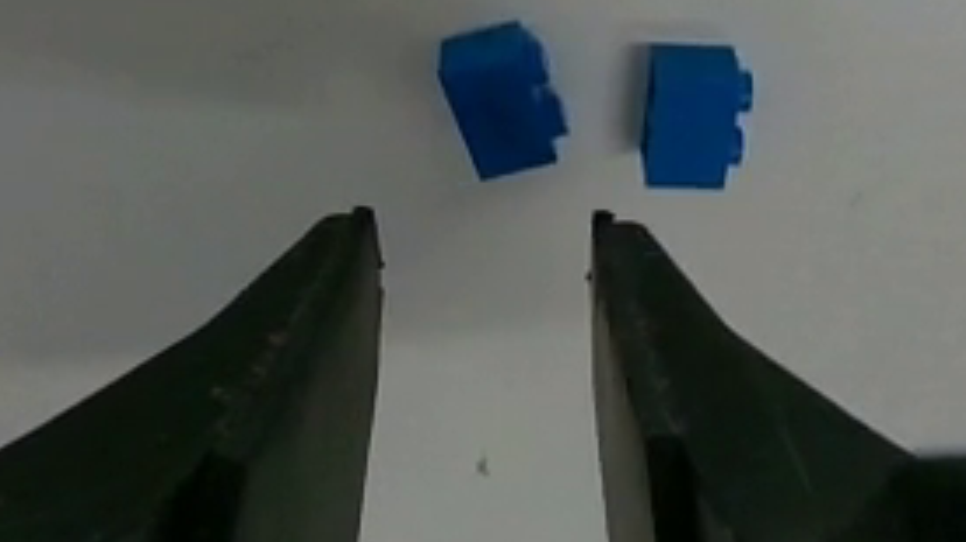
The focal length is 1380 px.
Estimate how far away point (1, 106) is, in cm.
16.2
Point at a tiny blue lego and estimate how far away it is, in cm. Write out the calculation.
Position in the image: (495, 71)
Endpoints: (480, 28), (524, 168)
Span in the image = sqrt((524 - 480)**2 + (168 - 28)**2) = 147 px
True span ~ 1.8 cm
Distance from the camera = focal length * true span / span in the image = 1380 * 1.8 / 147 = 16.9 cm
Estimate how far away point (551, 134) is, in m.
0.16
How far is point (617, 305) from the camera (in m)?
0.11
